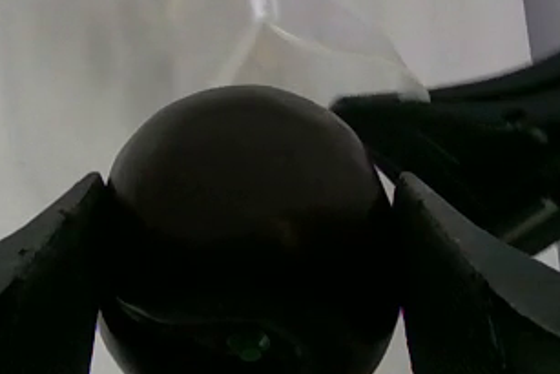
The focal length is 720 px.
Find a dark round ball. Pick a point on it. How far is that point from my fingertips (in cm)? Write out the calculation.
Where the fingertips would meet: pixel (252, 189), depth: about 14.9 cm
Dark round ball: pixel (247, 290), depth: about 11.8 cm
Forward = object depth - fingertip depth = 11.8 - 14.9 = -3.1 cm
Right of the fingertips: about -0.1 cm
Down from the fingertips: about 1.3 cm
Straight-line distance = sqrt(forward^2 + right^2 + down^2) = sqrt((-3.1)^2 + (-0.1)^2 + 1.3^2) = 3.4 cm
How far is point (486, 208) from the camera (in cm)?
30.3
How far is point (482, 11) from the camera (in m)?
0.782
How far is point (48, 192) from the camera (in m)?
0.374
